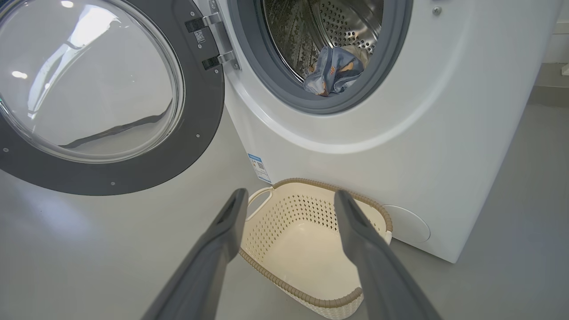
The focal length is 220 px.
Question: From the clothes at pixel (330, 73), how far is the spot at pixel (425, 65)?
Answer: 19.4 cm

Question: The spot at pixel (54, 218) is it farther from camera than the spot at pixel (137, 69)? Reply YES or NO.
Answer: YES

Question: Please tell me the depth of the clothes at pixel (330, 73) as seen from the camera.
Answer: 42.3 cm

